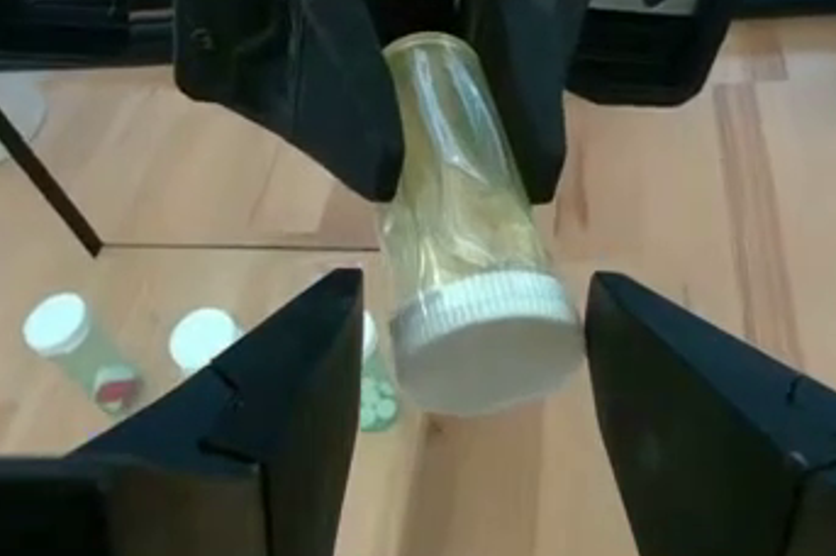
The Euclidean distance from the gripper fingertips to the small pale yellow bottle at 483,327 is 10 mm.
